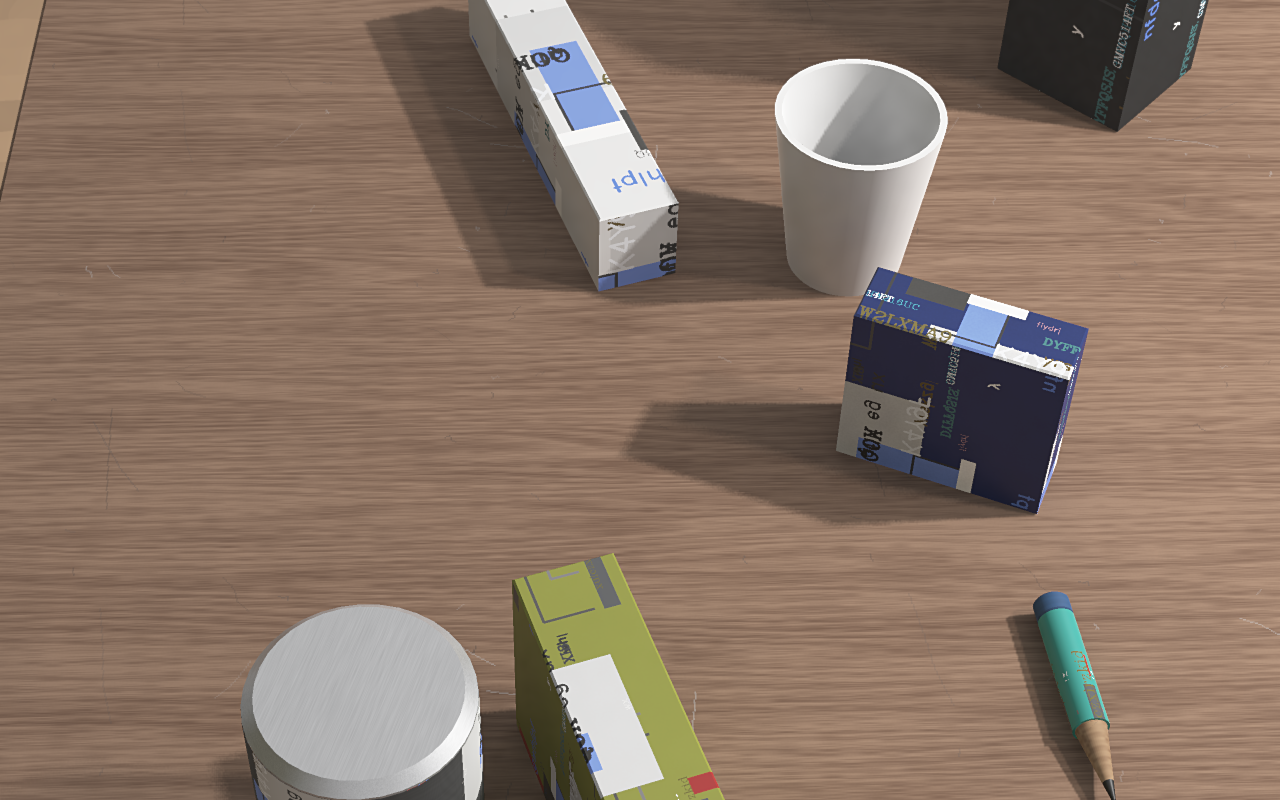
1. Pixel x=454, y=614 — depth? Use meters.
0.850 m.
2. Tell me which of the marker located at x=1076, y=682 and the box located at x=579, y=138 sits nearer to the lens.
The marker.
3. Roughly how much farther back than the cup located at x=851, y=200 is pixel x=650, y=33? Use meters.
0.175 m.
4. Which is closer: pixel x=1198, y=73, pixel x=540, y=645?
Pixel x=540, y=645.
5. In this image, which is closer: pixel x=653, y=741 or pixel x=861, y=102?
Pixel x=653, y=741.
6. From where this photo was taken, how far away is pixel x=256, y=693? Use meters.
0.690 m.
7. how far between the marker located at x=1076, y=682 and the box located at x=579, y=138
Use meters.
0.328 m.
